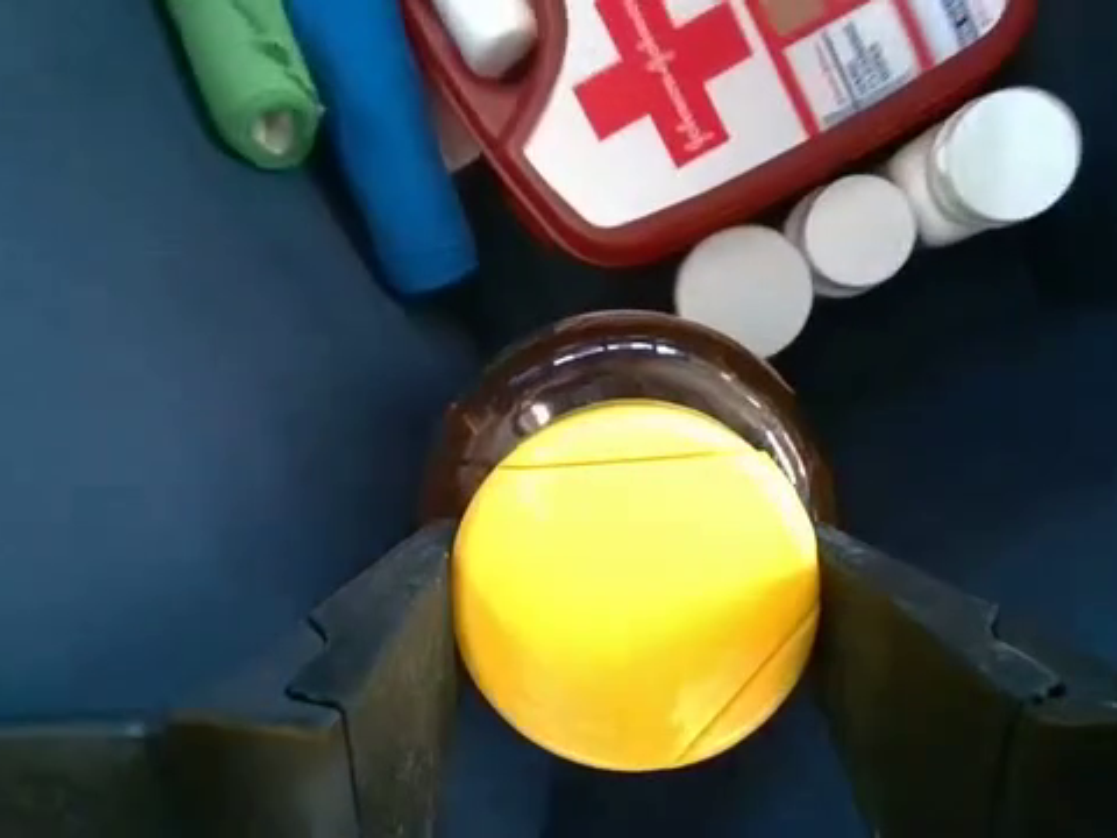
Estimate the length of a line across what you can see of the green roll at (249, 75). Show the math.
Real span ≈ 2.8 cm
Edges: (201, 95), (301, 55)
Span in pixels = sqrt((301 - 201)^2 + (95 - 55)^2) = 108 px
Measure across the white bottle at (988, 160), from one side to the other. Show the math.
Real span ≈ 3.8 cm
Edges: (961, 110), (1021, 220)
Span in pixels = sqrt((1021 - 961)^2 + (220 - 110)^2) = 125 px
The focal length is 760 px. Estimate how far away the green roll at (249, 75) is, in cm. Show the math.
Depth = focal length * real span / span in pixels = 760 * 2.8 / 108 = 19.7 cm
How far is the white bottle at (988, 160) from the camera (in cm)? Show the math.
Depth = focal length * real span / span in pixels = 760 * 3.8 / 125 = 23.1 cm
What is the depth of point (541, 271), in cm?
27.0
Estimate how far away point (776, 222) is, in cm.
25.5
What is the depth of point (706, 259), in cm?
24.2
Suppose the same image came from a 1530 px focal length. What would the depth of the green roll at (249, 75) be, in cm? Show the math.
Depth = focal length * real span / span in pixels = 1530 * 2.8 / 108 = 39.7 cm
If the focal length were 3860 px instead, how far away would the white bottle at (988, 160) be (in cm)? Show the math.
Depth = focal length * real span / span in pixels = 3860 * 3.8 / 125 = 117.3 cm
